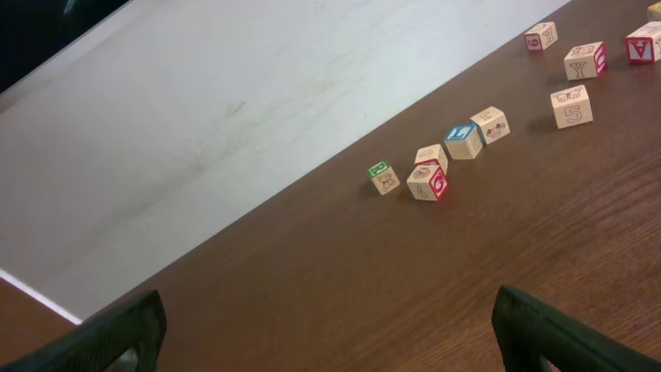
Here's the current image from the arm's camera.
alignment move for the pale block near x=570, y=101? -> right: 9.6 in, up: 0.0 in
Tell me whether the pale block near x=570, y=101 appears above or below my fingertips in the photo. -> above
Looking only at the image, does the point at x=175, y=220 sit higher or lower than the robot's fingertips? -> higher
